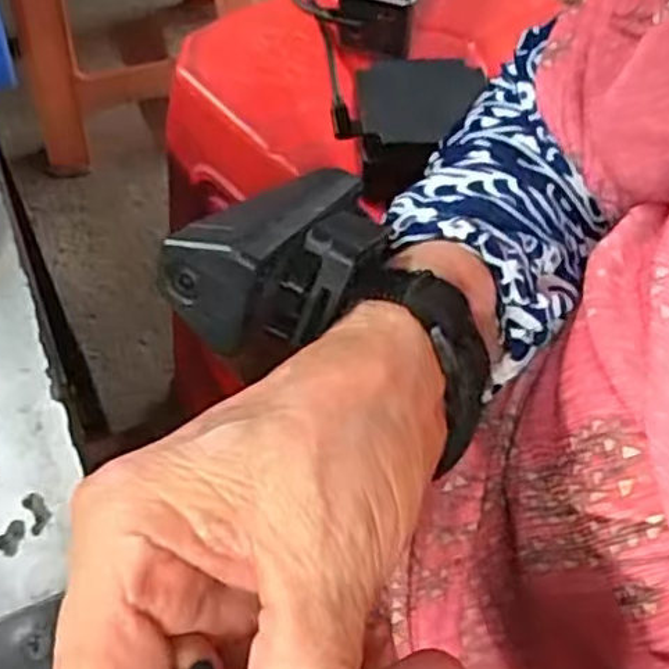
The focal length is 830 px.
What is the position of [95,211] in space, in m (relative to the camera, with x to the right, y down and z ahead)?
(-0.344, -0.176, 1.183)

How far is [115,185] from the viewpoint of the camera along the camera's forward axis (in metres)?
1.208

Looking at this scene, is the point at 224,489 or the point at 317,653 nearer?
the point at 317,653

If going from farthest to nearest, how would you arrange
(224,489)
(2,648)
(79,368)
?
(79,368), (2,648), (224,489)

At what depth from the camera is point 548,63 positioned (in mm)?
316

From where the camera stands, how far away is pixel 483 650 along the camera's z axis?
0.270m

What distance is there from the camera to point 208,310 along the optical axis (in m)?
0.220

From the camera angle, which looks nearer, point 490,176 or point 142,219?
point 490,176

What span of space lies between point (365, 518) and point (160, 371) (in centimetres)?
91.7

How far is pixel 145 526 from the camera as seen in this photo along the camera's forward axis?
0.164 meters

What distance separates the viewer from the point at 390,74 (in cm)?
50.0

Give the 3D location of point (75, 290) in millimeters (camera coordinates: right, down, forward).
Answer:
(-350, -59, 1113)

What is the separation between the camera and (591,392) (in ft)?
0.756

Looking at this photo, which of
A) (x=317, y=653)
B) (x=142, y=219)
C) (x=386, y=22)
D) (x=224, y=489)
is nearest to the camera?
(x=317, y=653)

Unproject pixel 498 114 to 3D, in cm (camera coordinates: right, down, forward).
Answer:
(6.5, -8.7, 32.9)

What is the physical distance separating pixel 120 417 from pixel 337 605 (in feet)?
2.971

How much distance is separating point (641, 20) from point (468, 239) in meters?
0.085

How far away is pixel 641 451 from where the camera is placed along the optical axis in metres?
0.208

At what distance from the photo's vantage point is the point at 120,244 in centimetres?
115.6

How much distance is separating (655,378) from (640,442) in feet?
0.055

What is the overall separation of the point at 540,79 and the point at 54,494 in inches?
9.04

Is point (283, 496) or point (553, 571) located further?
point (553, 571)

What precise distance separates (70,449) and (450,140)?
18.6cm
